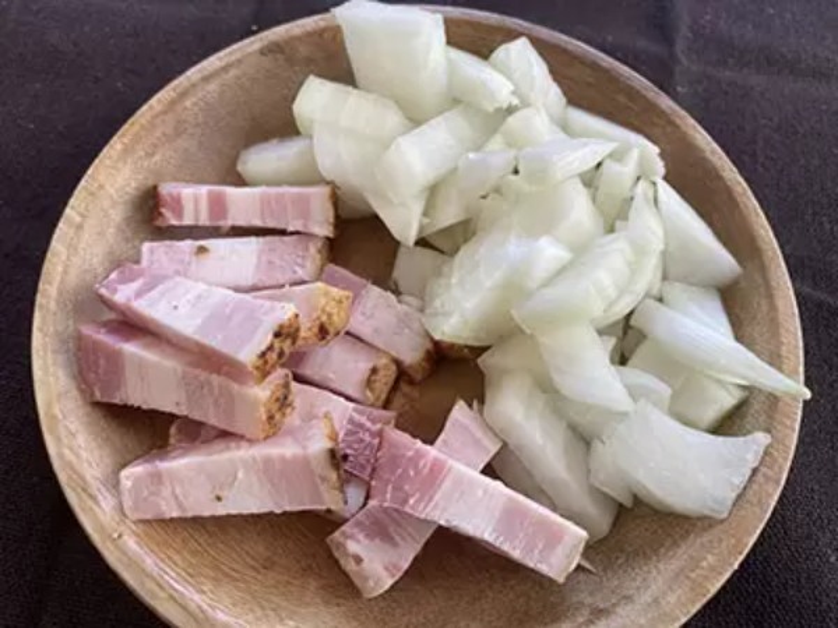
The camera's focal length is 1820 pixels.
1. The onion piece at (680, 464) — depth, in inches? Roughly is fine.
16 inches
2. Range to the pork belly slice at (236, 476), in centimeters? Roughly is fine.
41 centimeters
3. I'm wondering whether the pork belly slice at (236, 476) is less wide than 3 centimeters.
Yes
